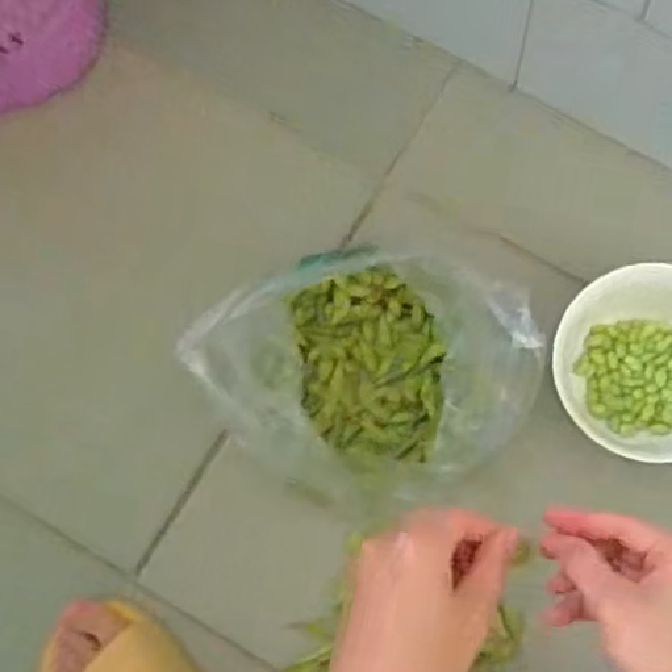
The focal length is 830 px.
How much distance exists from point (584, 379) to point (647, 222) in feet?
0.478

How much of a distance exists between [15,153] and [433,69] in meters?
0.399

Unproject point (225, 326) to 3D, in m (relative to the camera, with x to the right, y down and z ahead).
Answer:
(-0.080, -0.006, 0.623)

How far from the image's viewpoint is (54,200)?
0.850m

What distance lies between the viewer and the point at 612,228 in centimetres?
69.4

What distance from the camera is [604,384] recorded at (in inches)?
25.53

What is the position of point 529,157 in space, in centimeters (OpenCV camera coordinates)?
(16.9, -15.5, 71.7)

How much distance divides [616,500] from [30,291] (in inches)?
23.65

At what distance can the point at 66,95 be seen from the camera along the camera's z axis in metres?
0.808

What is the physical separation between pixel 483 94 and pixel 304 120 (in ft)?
0.556

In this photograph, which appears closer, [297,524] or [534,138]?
[297,524]

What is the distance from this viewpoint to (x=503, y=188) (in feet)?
2.398

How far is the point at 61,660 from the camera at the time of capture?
634 millimetres

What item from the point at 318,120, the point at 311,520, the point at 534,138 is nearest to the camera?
the point at 311,520

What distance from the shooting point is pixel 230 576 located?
2.097ft

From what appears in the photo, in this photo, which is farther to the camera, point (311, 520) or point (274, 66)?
point (274, 66)

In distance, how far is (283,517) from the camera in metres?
0.629

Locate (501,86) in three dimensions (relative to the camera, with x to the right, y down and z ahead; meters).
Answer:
(0.143, -0.213, 0.714)

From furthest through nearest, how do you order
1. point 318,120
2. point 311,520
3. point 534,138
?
point 318,120, point 534,138, point 311,520

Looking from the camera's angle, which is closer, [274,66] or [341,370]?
[341,370]

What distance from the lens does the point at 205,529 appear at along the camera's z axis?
25.76 inches

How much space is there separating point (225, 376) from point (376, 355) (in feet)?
0.425

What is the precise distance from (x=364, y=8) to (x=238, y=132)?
16.7 cm
